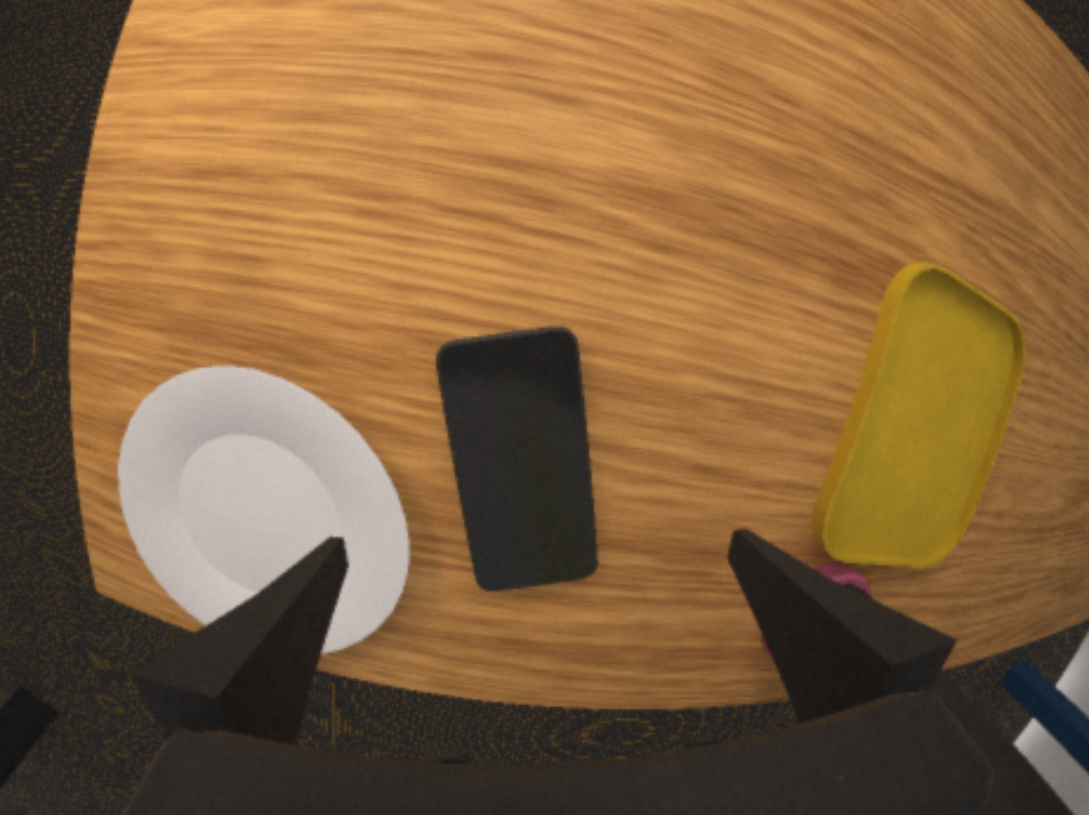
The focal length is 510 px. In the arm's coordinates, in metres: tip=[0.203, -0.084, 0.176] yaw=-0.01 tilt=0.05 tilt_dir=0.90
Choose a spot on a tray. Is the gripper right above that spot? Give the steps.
Tray: pixel (922, 422)
Going straight down, the gripper lands at: (517, 417)
Offset right in the image ≈ 0.285 m
Offset up in the image ≈ -0.015 m
Image right, in the arm's axes = (cos(yaw), sin(yaw)) = (cos(-0.01), sin(-0.01)) = (1.000, -0.010)
Image up, in the arm's axes = (-sin(yaw), cos(yaw)) = (0.010, 1.000)
Move = offset right * image right + offset up * image up = 0.285 * (1.000, -0.010) + (-0.015) * (0.010, 1.000) = (0.285, -0.018) m
New position = tip + move = (0.203, -0.084) + (0.285, -0.018) = (0.488, -0.102) m
Distance to move = sqrt(0.285^2 + (-0.018)^2) = 0.286 m
Lined up (within 0.02 m)? 0.286 >= 0.02, so no
